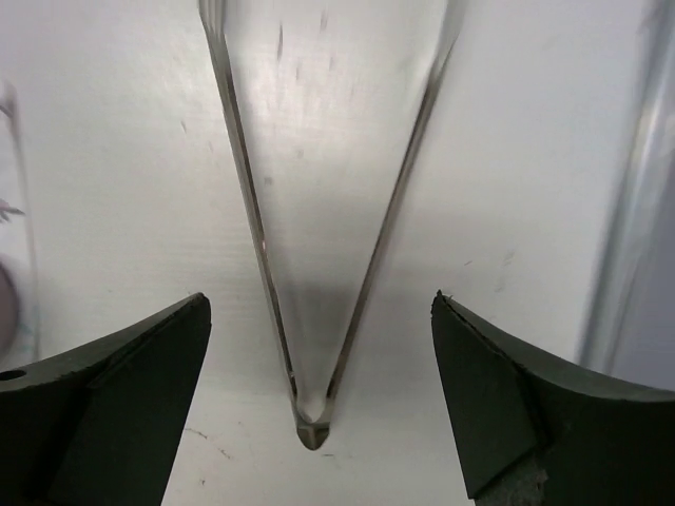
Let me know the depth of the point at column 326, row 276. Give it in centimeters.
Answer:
23.1 cm
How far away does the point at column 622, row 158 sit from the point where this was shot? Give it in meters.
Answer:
0.223 m
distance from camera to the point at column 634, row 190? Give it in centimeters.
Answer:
23.0 cm
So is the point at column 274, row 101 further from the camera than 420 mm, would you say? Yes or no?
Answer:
no
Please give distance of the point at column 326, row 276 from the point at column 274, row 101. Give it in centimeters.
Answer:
9.6 cm
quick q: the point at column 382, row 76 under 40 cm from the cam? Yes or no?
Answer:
yes
